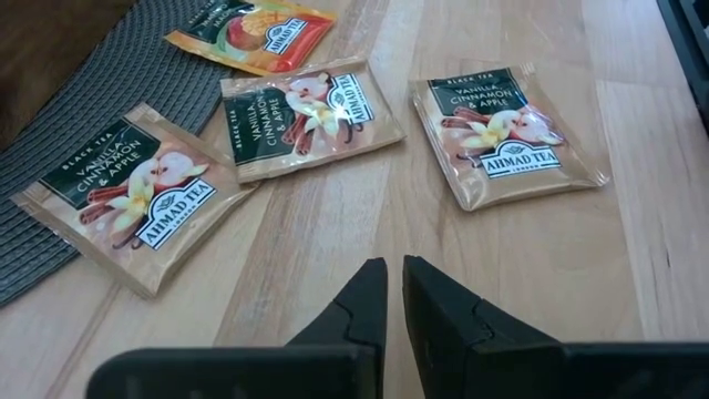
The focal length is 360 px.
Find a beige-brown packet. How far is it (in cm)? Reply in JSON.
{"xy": [134, 200], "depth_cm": 14.7}
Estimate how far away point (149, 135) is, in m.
0.164
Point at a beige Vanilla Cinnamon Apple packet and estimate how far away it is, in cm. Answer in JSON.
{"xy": [501, 134], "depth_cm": 15.9}
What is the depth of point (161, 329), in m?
0.123
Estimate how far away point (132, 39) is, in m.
0.211
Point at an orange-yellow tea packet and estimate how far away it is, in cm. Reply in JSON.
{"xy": [257, 34], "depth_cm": 20.1}
